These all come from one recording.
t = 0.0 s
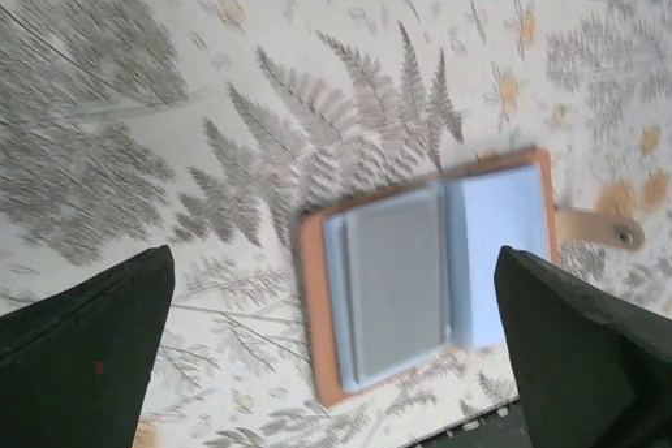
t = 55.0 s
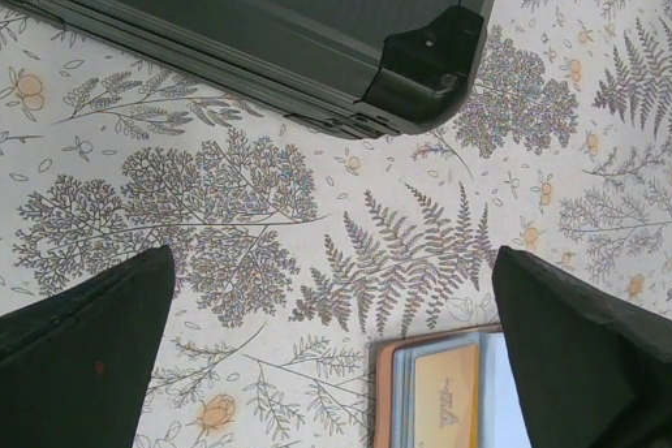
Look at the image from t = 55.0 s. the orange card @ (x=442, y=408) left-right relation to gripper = right
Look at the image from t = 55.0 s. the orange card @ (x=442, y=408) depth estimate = 362 mm
